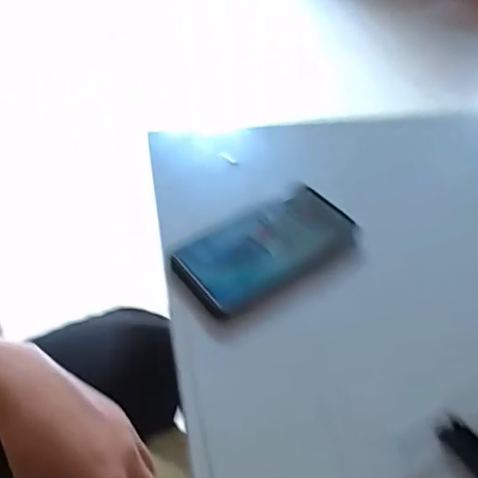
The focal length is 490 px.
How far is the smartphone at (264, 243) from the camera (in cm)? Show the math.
Opposite edges: (191, 291), (335, 205)
Actual size across the view ≈ 14.8 cm
Size in the image = √((335 − 191)² + (291 − 205)²) = 168 px
Distance from the camera = focal length × actual size / size in the image = 490 × 14.8 / 168 = 43.2 cm
